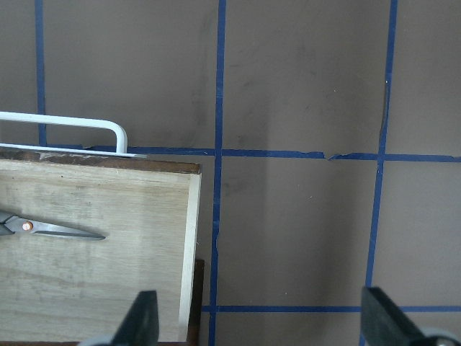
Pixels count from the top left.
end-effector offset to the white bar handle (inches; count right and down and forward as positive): [-8.9, -3.9, 6.4]
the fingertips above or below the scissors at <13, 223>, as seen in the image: below
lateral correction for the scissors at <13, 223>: left
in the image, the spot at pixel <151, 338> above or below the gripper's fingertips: below
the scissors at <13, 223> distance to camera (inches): 13.5
